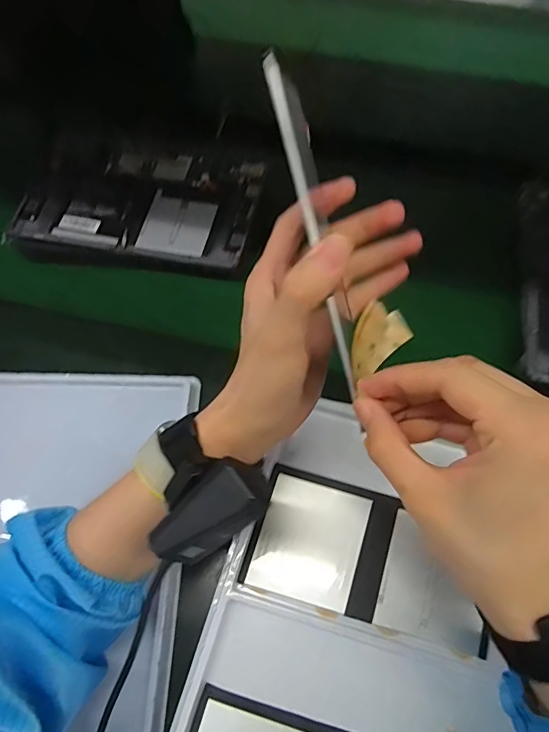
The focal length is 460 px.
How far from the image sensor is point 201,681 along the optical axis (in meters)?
0.283

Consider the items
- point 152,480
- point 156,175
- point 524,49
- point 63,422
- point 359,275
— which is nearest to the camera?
point 152,480

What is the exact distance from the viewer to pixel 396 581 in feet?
0.999

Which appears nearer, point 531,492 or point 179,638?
point 531,492

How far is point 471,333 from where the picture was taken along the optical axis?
1.733 feet

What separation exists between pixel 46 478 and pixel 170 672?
0.705 ft

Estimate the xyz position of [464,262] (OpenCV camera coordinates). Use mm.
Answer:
(222, -114, 545)

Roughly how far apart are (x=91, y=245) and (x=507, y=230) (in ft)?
1.468

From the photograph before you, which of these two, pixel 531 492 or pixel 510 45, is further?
pixel 510 45

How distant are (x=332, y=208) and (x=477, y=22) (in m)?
0.685

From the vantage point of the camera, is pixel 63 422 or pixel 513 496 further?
pixel 63 422

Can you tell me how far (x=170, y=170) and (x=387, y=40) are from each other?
0.427 meters

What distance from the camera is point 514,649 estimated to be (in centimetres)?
18.3

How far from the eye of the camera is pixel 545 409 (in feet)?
0.600

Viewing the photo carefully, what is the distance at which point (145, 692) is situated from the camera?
1.061 feet

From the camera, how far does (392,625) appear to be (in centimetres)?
29.3

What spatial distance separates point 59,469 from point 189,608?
0.188m

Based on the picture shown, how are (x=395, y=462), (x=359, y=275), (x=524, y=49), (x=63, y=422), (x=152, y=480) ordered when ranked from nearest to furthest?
(x=395, y=462) → (x=152, y=480) → (x=359, y=275) → (x=63, y=422) → (x=524, y=49)

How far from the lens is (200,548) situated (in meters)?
0.253

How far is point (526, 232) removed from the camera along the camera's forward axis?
506 millimetres

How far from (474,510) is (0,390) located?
1.424 feet

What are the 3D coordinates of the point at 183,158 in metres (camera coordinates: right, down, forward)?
(-0.103, -0.233, 0.580)

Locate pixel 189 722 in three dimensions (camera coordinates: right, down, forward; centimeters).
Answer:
(-5.5, 23.3, 27.4)
